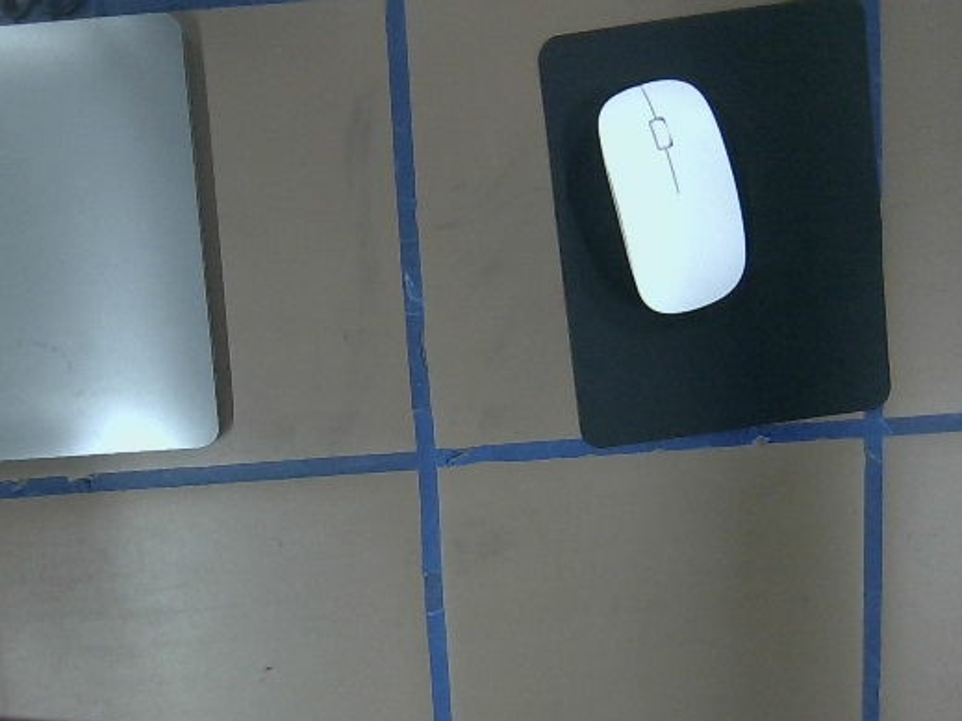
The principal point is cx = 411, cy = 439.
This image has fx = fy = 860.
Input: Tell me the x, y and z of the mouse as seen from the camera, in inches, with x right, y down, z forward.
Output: (4.9, -4.6, 16.2)
